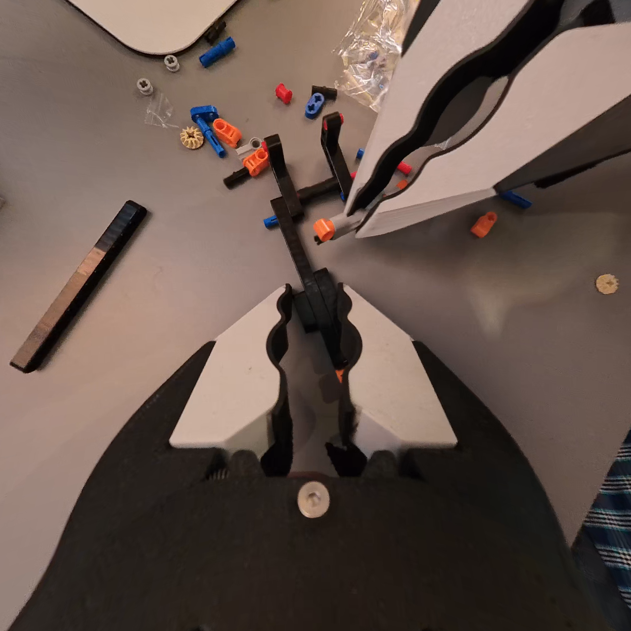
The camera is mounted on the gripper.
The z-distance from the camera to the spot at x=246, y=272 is 0.15 meters.
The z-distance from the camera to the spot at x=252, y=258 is 0.15 meters.
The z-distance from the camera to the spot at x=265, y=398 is 0.07 meters.
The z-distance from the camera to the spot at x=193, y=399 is 0.07 meters.
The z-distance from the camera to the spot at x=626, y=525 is 0.17 meters.
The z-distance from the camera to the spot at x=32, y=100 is 0.15 meters.
